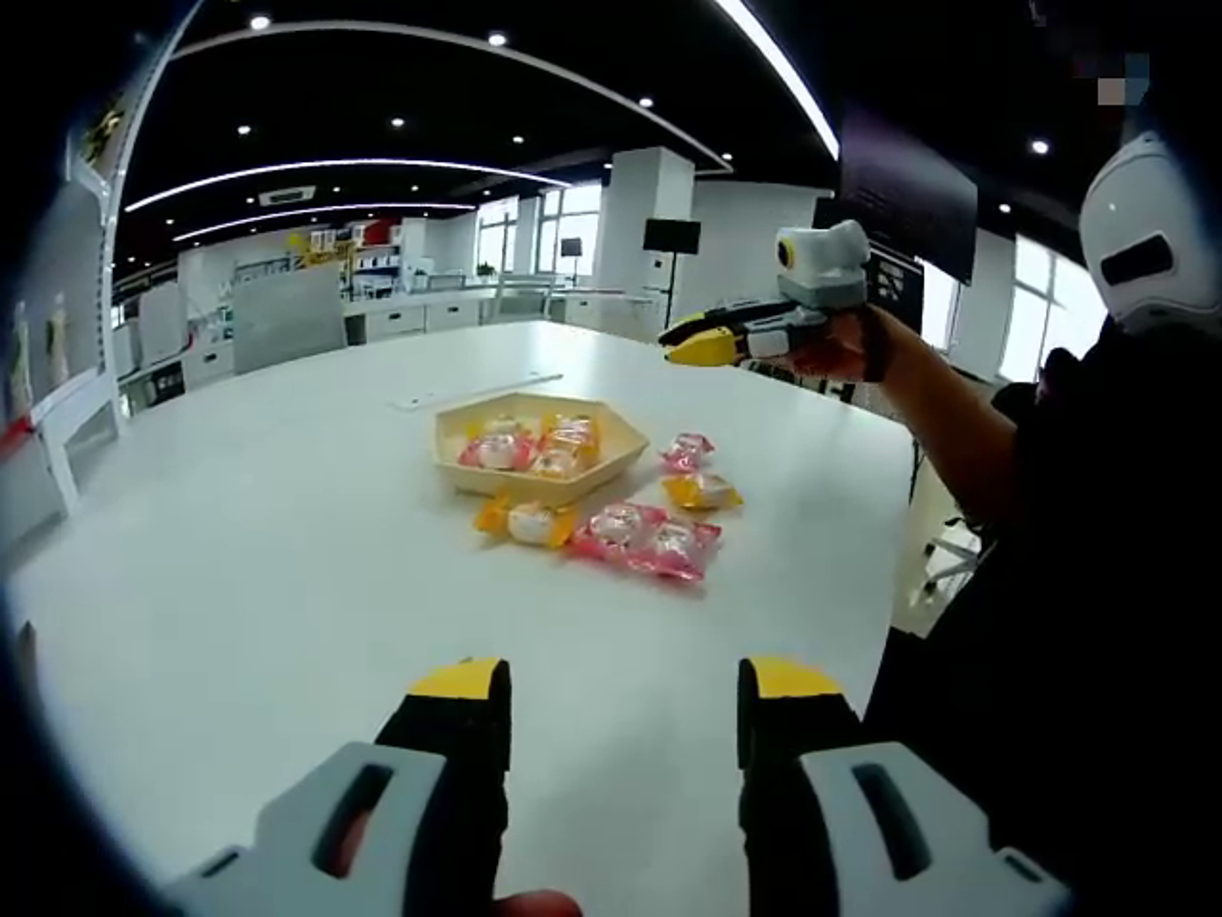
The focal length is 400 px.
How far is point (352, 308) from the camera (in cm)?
202.7
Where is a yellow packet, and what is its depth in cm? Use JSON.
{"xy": [694, 491], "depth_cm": 32.9}
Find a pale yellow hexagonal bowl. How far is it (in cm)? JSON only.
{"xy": [478, 482], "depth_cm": 30.6}
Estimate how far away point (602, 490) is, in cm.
35.2
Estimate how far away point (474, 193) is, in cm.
525.4
